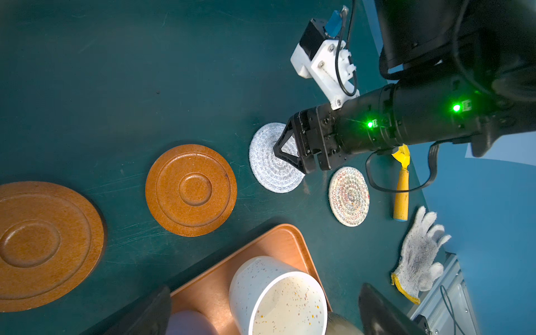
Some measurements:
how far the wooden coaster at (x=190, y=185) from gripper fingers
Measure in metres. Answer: Approx. 0.176 m
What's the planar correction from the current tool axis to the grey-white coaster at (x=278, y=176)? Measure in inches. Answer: 1.0 in right; 1.4 in down
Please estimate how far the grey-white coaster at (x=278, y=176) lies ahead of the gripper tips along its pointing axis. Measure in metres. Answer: Approx. 0.203 m
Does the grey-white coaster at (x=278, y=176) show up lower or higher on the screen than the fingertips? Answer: Higher
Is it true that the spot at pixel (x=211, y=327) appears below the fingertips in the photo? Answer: Yes
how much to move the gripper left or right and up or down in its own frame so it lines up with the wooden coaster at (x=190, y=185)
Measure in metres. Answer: 0.090 m left; 0.021 m down
